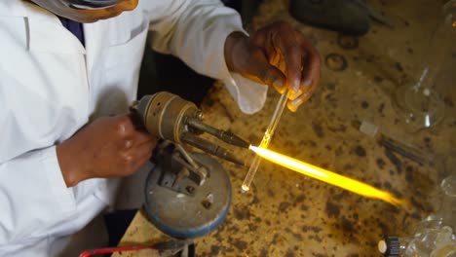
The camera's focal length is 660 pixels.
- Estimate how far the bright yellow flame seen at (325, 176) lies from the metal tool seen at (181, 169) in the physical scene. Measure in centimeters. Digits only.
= 20.9
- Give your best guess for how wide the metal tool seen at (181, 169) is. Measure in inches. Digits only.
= 5.8
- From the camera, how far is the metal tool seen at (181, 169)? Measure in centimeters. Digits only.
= 95.5
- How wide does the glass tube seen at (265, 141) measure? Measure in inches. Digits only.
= 0.4
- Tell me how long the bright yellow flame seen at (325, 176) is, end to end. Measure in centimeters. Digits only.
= 22.6
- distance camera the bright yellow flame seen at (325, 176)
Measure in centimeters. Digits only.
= 89.8
